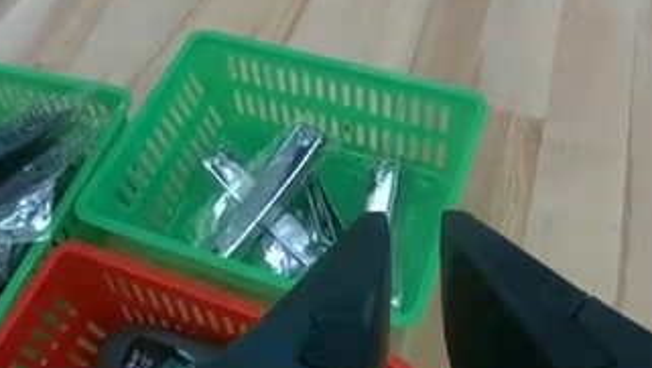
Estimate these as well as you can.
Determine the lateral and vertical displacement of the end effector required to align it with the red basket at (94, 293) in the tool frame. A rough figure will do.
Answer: It's 5in left and 4in down.
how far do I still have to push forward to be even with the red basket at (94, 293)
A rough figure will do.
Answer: That'd be 5in.
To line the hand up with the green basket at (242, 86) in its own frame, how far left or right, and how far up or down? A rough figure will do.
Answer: Move 3in left and 2in down.
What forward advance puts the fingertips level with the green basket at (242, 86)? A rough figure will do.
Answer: Estimated 9in.
